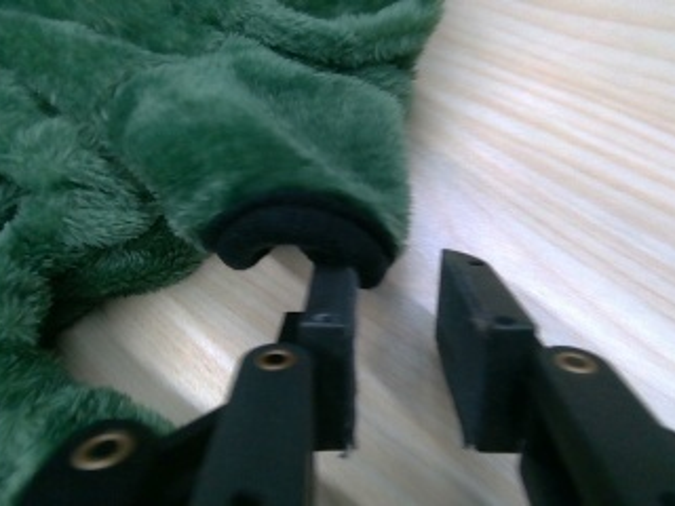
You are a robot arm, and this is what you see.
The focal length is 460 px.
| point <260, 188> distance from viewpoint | 0.090 m. |
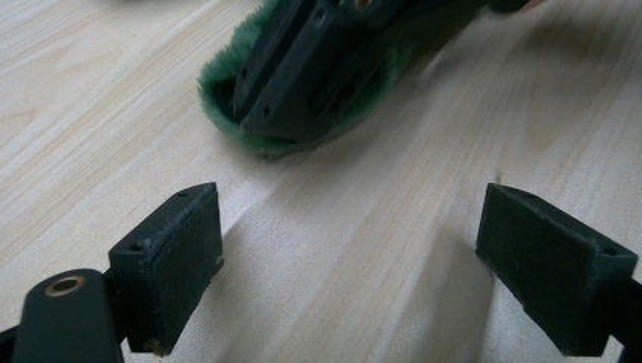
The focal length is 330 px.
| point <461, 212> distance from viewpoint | 0.110 m. |
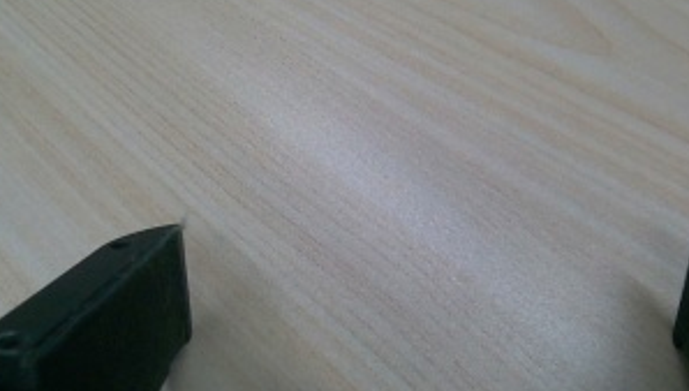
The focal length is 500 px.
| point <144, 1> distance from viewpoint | 0.144 m. |
